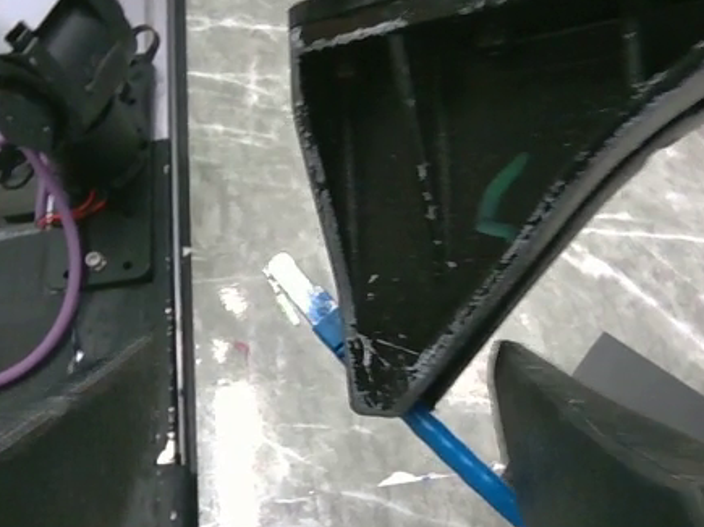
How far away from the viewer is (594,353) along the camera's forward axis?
1.176 ft

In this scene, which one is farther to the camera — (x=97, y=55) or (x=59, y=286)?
(x=59, y=286)

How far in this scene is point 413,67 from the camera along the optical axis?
0.396 feet

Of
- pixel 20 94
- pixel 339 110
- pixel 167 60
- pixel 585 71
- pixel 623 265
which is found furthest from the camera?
pixel 167 60

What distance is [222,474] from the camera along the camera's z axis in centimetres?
36.4

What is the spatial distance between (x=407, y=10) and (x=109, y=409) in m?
0.091

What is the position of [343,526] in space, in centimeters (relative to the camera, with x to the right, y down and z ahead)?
(-0.5, 14.5, 34.7)

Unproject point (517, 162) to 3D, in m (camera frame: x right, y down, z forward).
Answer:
(0.031, -0.019, 0.119)

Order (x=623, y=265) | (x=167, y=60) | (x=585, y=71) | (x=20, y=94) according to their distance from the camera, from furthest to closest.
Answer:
(x=167, y=60)
(x=623, y=265)
(x=20, y=94)
(x=585, y=71)

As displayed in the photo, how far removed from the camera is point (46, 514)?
0.312ft

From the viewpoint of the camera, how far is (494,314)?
13.3 centimetres

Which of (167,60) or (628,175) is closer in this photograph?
(628,175)

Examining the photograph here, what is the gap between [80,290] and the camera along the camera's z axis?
41.6 cm

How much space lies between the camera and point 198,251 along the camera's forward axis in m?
0.433

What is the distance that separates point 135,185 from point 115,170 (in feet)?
0.061

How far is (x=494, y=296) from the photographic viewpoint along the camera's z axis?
4.97 inches

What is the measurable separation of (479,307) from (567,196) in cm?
2.8

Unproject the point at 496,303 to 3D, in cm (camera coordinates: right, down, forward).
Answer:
(2.9, 0.8, 12.9)

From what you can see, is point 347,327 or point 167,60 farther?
point 167,60

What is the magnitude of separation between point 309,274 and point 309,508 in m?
0.146

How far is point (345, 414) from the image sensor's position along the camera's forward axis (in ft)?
1.234

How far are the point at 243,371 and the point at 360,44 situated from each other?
30.1cm

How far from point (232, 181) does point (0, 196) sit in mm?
166
